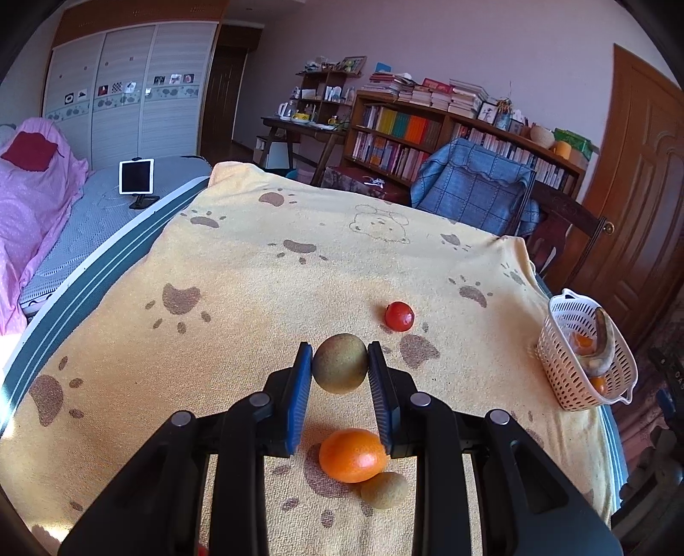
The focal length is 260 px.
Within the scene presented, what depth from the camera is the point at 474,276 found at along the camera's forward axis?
372mm

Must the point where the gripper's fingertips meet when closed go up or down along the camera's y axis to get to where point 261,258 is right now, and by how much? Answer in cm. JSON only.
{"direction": "up", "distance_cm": 6.2}

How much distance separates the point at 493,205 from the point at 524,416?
1.094 meters

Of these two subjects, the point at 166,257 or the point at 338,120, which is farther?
the point at 338,120

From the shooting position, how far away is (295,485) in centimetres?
13.0

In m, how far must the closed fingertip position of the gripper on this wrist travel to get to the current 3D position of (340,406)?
0.080

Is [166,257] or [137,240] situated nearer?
[166,257]

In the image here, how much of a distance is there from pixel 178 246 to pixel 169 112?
3459mm

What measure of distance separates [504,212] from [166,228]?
1.224 metres

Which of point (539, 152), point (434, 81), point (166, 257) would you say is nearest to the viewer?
point (166, 257)

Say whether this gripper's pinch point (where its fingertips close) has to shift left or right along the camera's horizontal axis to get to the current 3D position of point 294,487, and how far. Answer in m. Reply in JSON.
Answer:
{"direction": "left", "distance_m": 0.028}

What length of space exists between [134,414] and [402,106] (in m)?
1.942

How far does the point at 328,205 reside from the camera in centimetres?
43.7

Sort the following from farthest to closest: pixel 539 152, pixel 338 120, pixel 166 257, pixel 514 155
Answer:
pixel 338 120 → pixel 514 155 → pixel 539 152 → pixel 166 257

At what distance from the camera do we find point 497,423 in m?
0.058

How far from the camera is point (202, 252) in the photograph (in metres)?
0.275

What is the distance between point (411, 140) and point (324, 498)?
6.034 ft

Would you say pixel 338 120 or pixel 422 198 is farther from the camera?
pixel 338 120

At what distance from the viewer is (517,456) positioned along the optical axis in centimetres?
4.7

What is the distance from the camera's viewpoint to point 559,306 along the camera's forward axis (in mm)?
266

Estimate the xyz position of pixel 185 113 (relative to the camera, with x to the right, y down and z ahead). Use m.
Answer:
(-1.952, -2.136, 2.390)

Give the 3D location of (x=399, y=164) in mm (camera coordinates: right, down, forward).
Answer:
(407, -799, 1640)

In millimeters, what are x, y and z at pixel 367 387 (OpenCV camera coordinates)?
(23, 86, 202)

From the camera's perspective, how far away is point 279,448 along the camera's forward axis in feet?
0.203

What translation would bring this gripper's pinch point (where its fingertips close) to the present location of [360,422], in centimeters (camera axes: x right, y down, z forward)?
(1.5, 7.0, 4.7)

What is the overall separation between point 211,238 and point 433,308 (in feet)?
0.930

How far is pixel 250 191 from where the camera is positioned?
428mm
